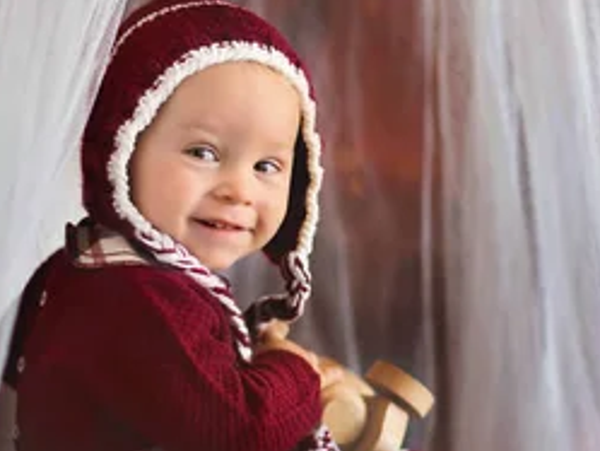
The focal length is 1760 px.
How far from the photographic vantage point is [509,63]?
1.78 meters

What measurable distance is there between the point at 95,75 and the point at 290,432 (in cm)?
32

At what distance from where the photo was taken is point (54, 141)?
135cm

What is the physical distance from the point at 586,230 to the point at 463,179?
0.73 feet

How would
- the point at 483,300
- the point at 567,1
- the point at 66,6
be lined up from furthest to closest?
the point at 483,300 → the point at 567,1 → the point at 66,6

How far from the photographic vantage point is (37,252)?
1606 millimetres

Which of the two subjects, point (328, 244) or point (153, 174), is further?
point (328, 244)

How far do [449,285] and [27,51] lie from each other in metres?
0.80

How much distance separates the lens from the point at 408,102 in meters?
1.97

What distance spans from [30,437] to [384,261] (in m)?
0.68

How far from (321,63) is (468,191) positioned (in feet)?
0.71

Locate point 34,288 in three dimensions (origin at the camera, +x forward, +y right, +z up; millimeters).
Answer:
(1521, -225, -54)

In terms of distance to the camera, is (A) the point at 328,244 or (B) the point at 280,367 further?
(A) the point at 328,244

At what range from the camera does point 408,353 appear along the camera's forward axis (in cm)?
205

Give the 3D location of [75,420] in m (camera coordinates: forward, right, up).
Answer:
(1.41, -0.18, -0.16)

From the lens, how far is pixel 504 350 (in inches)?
76.2

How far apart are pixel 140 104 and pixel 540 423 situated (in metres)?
0.70

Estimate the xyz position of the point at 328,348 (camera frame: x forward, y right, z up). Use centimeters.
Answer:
(204, 3, -14)

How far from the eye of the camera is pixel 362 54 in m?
1.96

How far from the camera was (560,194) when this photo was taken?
1.75m

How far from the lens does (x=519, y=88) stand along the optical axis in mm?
1771

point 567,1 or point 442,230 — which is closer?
point 567,1

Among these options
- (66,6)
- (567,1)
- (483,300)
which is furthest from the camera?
(483,300)
